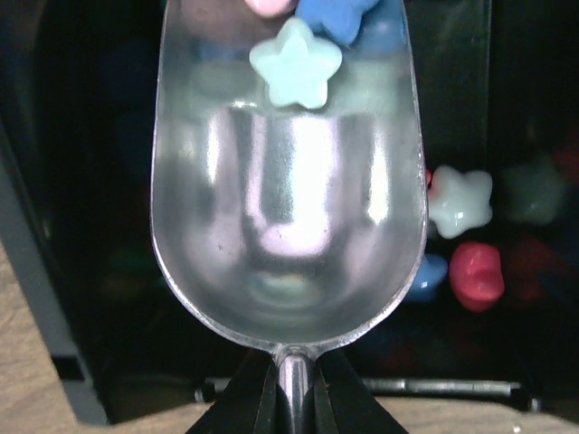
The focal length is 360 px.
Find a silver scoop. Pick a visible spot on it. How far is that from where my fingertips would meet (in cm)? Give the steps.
Where the fingertips would meet: pixel (295, 349), depth ≈ 9.5 cm
Silver scoop: pixel (290, 214), depth ≈ 8.6 cm
Ahead = object depth − fingertip depth = 8.6 − 9.5 = -0.9 cm
Right of the fingertips ≈ -0.1 cm
Down from the fingertips ≈ -3.6 cm
Straight-line distance = √(ahead² + right² + down²) = √((-0.9)² + (-0.1)² + (-3.6)²) = 3.7 cm
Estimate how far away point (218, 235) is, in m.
0.083
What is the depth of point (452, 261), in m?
0.134
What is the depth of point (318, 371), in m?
0.070
